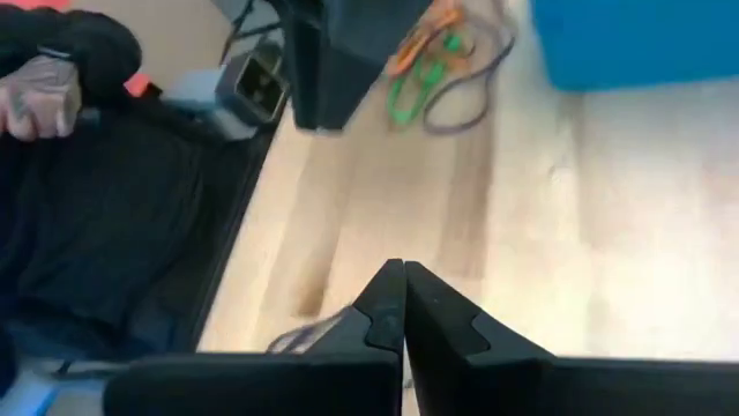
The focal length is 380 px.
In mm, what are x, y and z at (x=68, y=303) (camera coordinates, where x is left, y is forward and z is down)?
(466, 573, 144)

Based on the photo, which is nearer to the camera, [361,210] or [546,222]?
[546,222]

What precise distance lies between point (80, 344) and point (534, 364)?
2.879 ft

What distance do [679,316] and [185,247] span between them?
2.340 ft

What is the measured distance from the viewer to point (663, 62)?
0.18 meters

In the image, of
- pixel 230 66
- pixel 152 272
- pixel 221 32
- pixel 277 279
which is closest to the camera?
pixel 277 279

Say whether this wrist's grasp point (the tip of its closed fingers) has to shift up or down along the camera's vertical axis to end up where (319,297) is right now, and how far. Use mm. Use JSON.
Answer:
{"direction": "down", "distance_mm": 35}

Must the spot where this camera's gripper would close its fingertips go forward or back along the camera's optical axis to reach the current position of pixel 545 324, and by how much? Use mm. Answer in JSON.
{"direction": "forward", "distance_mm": 63}

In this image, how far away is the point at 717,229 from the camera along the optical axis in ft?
0.52

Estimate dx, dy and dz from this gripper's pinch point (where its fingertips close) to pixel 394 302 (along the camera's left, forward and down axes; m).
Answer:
(0.006, -0.033, 0.000)

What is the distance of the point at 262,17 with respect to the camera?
2309 millimetres

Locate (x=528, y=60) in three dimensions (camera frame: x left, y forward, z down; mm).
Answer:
(-102, 242, -97)

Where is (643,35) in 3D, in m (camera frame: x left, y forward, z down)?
(-0.124, 0.169, -0.079)

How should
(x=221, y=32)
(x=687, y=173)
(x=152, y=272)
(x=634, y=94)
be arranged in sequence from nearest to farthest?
(x=687, y=173), (x=634, y=94), (x=152, y=272), (x=221, y=32)

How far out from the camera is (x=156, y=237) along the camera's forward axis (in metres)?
0.64

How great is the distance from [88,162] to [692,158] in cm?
73.9

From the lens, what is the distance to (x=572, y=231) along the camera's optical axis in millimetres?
185

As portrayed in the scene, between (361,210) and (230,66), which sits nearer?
(361,210)

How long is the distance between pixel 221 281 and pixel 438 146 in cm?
18.1

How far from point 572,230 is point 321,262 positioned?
0.14 m

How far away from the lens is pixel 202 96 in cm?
73.1

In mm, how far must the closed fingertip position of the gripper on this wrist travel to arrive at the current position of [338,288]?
126

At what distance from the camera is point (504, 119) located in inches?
9.06

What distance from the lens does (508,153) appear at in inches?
8.60

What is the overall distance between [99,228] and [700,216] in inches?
28.08

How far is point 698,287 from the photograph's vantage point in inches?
6.05
